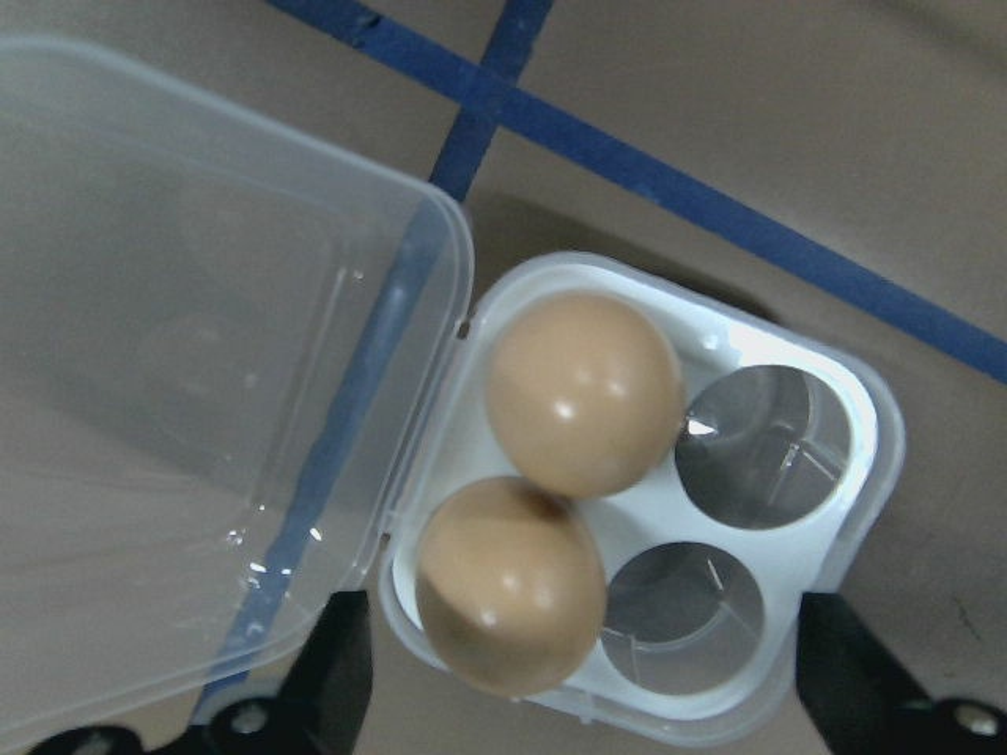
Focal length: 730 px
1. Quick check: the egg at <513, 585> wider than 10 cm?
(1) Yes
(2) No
2
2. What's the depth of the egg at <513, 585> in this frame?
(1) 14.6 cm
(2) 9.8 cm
1
